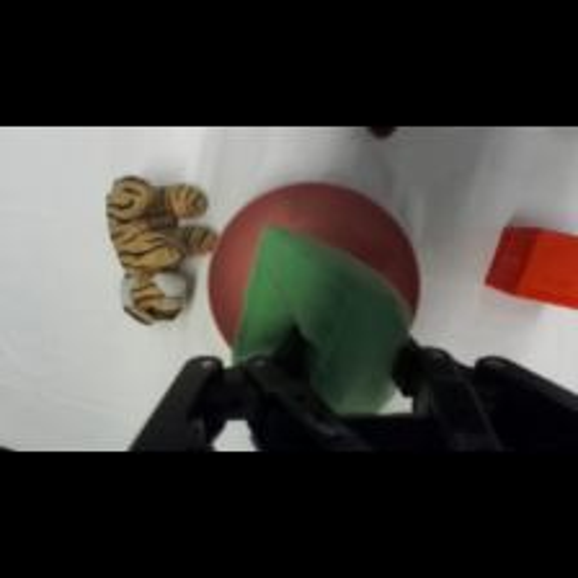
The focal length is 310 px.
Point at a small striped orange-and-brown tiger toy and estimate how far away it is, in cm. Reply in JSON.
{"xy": [156, 246], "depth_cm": 26.7}
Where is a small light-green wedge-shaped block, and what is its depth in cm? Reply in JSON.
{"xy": [323, 323], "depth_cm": 12.9}
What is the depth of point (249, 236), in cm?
28.1
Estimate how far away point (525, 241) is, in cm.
26.0
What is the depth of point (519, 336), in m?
0.31
